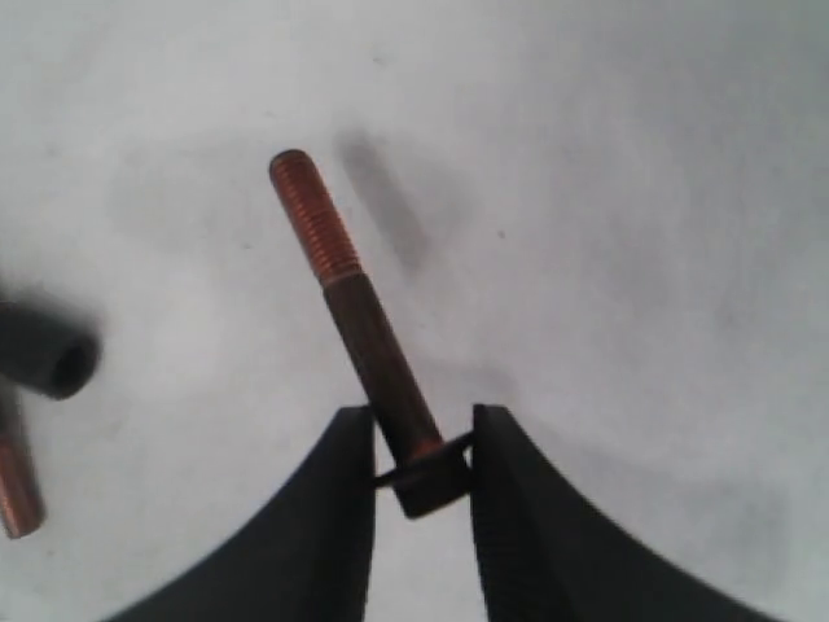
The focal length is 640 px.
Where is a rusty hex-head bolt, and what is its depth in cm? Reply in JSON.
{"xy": [438, 480], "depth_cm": 10.8}
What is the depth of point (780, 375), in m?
0.129
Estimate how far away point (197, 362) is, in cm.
16.7
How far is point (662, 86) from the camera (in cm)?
12.8
